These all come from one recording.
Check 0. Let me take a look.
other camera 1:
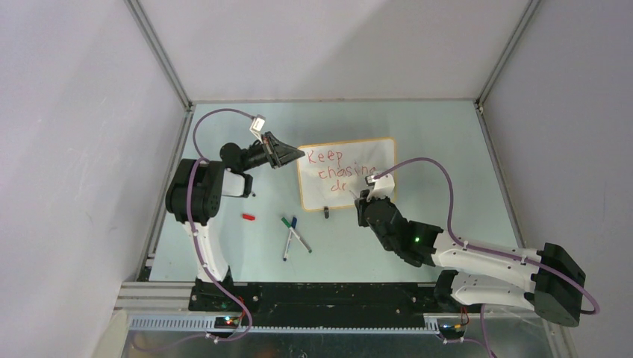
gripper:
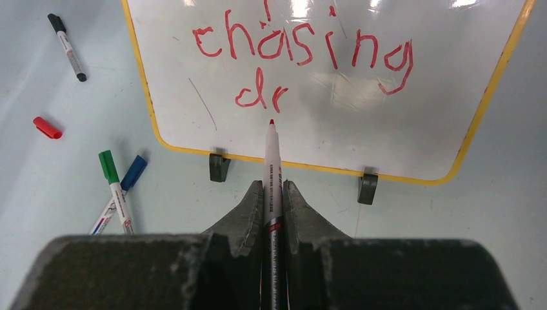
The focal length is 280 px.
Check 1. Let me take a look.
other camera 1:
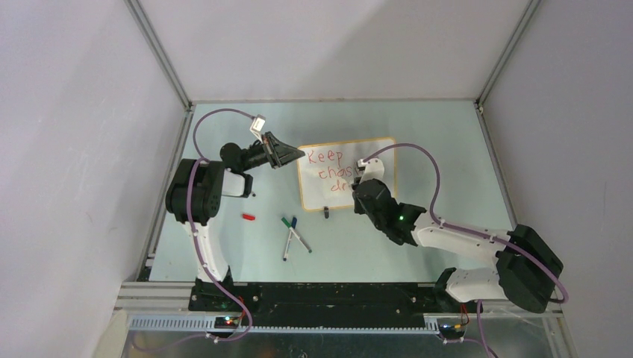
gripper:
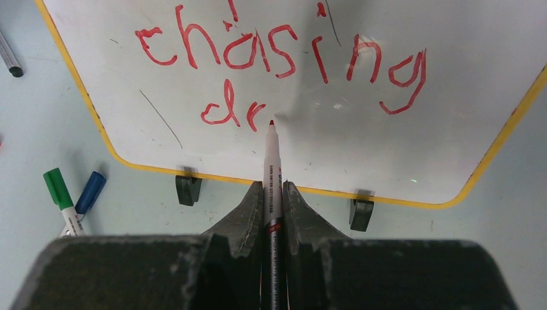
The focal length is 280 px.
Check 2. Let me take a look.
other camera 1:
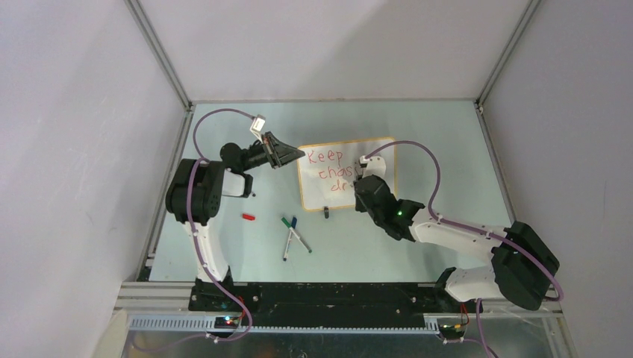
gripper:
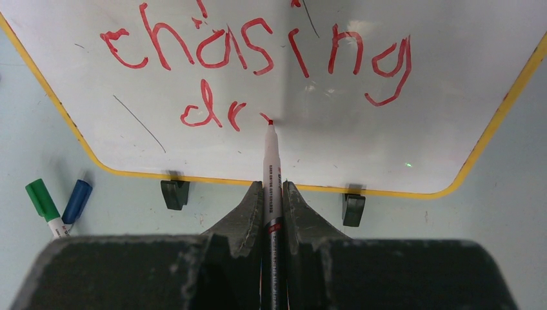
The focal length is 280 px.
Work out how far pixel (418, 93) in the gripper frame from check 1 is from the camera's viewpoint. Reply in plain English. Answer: Seen from the camera, pixel (418, 93) in the gripper frame from check 1 lies at a depth of 17.1 centimetres.
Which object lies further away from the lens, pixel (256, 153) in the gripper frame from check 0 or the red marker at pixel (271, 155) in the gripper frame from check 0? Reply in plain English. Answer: When pixel (256, 153) in the gripper frame from check 0 and the red marker at pixel (271, 155) in the gripper frame from check 0 are compared by camera distance, the farther is pixel (256, 153) in the gripper frame from check 0.
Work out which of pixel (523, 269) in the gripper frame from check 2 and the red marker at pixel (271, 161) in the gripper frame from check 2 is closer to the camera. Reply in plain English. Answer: Of the red marker at pixel (271, 161) in the gripper frame from check 2 and pixel (523, 269) in the gripper frame from check 2, the one nearer the lens is the red marker at pixel (271, 161) in the gripper frame from check 2.
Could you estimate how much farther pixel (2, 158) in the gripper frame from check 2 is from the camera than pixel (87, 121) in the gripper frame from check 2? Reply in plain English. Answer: The depth offset of pixel (2, 158) in the gripper frame from check 2 relative to pixel (87, 121) in the gripper frame from check 2 is 7.6 centimetres.
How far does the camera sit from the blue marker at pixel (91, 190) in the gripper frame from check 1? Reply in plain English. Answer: The distance between the lens and the blue marker at pixel (91, 190) in the gripper frame from check 1 is 26.8 centimetres.
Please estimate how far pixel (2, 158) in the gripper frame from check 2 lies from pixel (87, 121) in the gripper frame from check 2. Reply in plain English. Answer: The segment joining pixel (2, 158) in the gripper frame from check 2 and pixel (87, 121) in the gripper frame from check 2 has a length of 16.2 centimetres.
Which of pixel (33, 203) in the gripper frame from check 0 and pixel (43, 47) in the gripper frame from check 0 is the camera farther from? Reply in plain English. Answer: Comparing how far pixel (33, 203) in the gripper frame from check 0 and pixel (43, 47) in the gripper frame from check 0 are from the camera, the farther is pixel (43, 47) in the gripper frame from check 0.
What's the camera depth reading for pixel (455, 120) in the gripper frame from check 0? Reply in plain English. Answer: Along the camera's viewing axis, pixel (455, 120) in the gripper frame from check 0 is 22.7 centimetres out.
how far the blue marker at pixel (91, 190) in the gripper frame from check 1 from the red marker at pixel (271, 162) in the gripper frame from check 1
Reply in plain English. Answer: The blue marker at pixel (91, 190) in the gripper frame from check 1 and the red marker at pixel (271, 162) in the gripper frame from check 1 sit about 21.3 centimetres from each other.
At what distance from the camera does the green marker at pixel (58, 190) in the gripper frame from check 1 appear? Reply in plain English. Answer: Relative to the camera, the green marker at pixel (58, 190) in the gripper frame from check 1 sits at a depth of 25.6 centimetres.
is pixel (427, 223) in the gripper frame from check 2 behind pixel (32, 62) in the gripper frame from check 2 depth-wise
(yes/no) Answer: yes
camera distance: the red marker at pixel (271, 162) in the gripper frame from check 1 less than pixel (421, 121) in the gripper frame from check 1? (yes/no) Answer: yes
